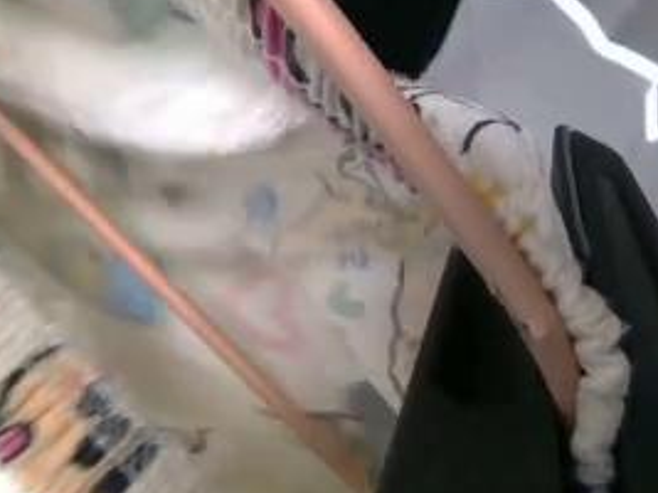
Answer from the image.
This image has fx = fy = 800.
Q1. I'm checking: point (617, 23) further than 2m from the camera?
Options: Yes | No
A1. No

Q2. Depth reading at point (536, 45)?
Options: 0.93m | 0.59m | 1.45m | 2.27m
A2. 1.45m

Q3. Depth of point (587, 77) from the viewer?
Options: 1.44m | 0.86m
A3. 1.44m

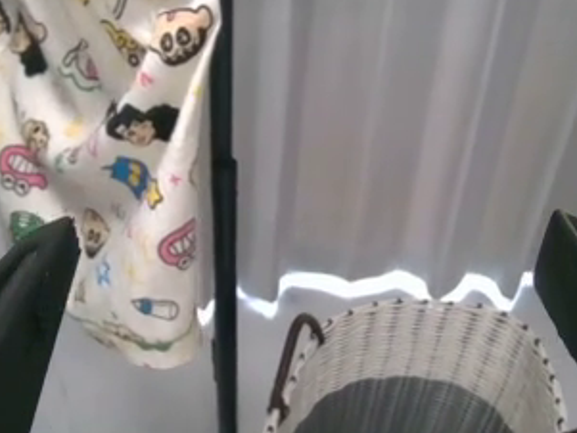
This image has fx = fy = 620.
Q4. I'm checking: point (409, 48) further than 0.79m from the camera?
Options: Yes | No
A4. Yes

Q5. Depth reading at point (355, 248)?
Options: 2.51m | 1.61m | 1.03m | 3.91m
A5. 1.61m

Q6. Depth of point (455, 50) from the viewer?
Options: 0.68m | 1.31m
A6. 1.31m

